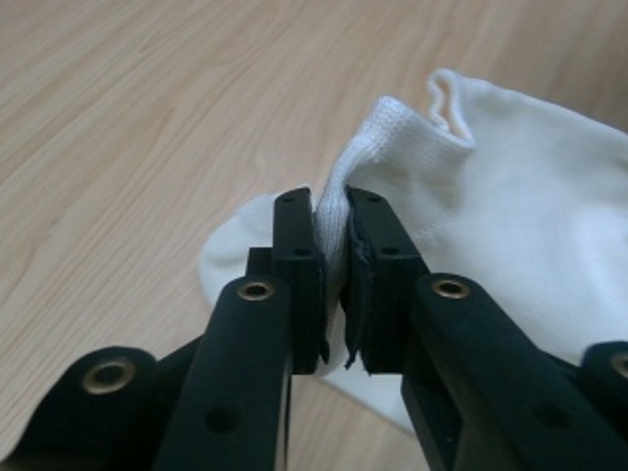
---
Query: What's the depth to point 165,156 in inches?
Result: approx. 9.5 inches
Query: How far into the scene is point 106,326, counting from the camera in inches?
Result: approx. 7.4 inches
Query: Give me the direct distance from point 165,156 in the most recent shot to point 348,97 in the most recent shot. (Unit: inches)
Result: approx. 4.5 inches
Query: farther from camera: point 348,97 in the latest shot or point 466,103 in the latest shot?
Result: point 348,97 in the latest shot
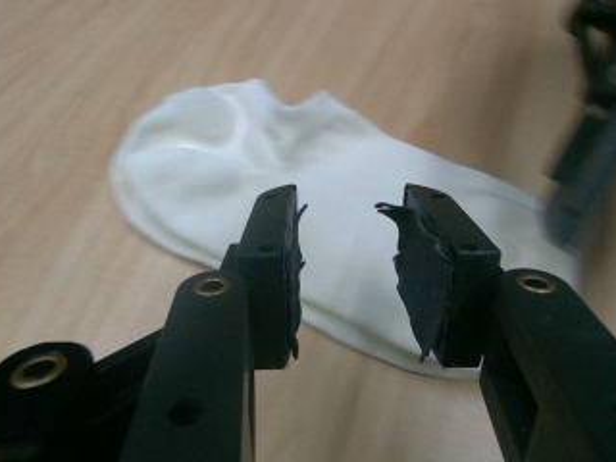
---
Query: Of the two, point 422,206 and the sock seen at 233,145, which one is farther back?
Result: the sock seen at 233,145
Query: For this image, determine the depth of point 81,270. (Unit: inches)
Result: approx. 6.5 inches
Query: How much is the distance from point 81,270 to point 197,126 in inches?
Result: approx. 3.2 inches
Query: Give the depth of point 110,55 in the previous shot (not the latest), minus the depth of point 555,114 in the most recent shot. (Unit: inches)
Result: 4.2 inches
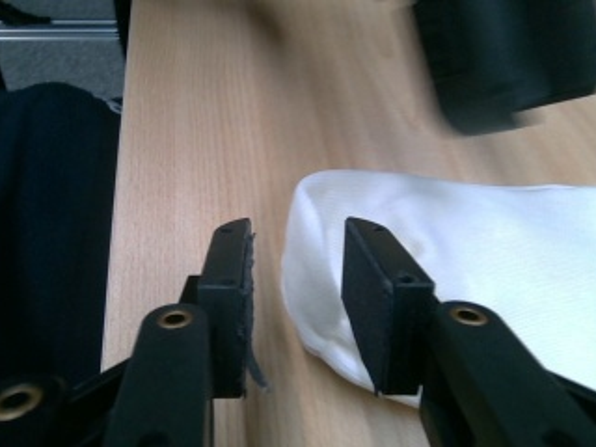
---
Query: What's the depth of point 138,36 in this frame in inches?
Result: approx. 7.3 inches
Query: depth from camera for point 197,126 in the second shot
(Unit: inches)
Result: approx. 7.9 inches
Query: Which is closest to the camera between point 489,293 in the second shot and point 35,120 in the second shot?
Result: point 489,293 in the second shot
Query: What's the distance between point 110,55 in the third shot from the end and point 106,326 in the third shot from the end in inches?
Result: approx. 8.3 inches
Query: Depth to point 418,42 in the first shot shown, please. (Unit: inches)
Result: approx. 11.1 inches
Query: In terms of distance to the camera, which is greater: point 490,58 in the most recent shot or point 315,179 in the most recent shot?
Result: point 315,179 in the most recent shot
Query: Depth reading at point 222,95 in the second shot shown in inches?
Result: approx. 8.0 inches
